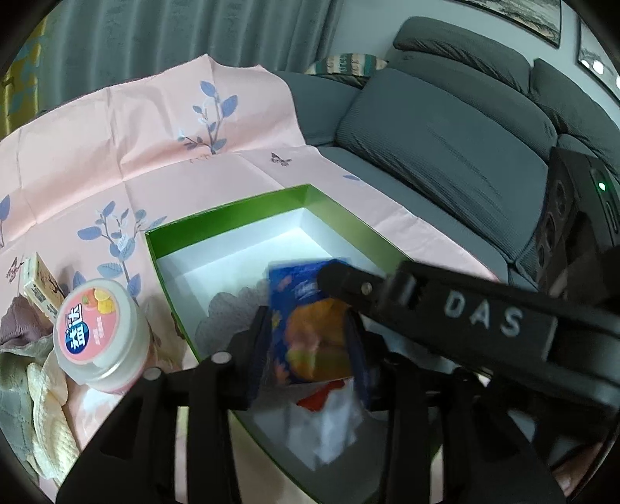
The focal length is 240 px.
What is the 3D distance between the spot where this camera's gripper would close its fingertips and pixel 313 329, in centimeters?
1.0

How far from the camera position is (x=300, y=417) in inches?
6.06

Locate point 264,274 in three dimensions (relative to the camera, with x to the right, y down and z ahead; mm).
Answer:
(-50, 23, 255)

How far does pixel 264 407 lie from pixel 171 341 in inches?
3.96

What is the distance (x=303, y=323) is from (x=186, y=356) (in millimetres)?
126

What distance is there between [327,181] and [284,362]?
414 mm

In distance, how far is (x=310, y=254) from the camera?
29.3 cm

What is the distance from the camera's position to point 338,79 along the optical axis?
0.750 metres

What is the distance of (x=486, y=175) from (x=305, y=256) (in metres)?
0.535

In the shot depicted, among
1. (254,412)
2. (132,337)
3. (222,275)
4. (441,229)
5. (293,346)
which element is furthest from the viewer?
(441,229)

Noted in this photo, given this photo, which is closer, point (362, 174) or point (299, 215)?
point (299, 215)

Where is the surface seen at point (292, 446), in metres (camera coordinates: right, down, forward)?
(-0.013, 0.145, 0.134)

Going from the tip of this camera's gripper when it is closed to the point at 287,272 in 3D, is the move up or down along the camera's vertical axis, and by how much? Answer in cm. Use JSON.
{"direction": "up", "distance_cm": 2.4}

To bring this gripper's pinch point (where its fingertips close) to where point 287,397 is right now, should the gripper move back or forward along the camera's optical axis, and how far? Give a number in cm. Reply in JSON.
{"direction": "forward", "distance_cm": 3.4}

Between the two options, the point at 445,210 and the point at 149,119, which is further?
the point at 445,210

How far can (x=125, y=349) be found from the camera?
0.263ft

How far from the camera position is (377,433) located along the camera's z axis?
151 millimetres

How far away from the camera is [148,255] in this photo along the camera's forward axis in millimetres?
233

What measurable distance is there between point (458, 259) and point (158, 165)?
0.617 metres

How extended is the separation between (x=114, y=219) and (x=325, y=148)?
0.586m

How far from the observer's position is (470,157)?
0.483 meters

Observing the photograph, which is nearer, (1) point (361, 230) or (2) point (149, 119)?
(1) point (361, 230)

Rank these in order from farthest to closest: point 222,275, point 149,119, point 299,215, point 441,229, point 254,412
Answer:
point 441,229
point 149,119
point 299,215
point 222,275
point 254,412

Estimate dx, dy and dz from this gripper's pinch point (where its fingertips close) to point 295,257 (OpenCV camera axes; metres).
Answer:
(-0.018, -0.030, 0.154)

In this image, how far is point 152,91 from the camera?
13.08 inches

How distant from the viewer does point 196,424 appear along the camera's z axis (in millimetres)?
43

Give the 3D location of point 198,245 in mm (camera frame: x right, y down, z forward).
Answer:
(-113, -8, 220)
